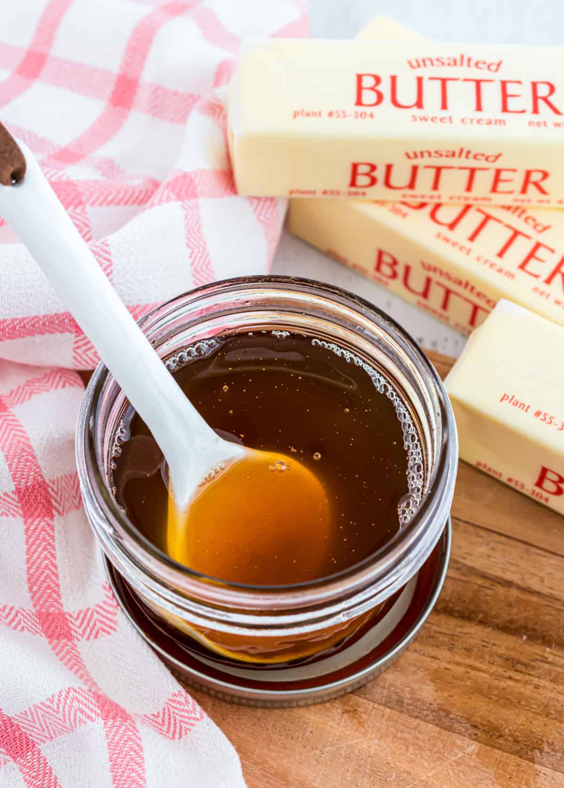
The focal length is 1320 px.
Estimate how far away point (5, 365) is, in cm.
36.3
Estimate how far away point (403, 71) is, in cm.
36.9
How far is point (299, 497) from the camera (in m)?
0.301
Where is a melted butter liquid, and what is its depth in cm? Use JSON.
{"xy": [311, 444], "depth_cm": 30.9}
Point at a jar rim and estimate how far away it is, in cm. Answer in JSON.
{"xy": [247, 590], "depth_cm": 26.6}
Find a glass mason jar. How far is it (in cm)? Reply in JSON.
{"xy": [256, 604], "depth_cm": 26.8}
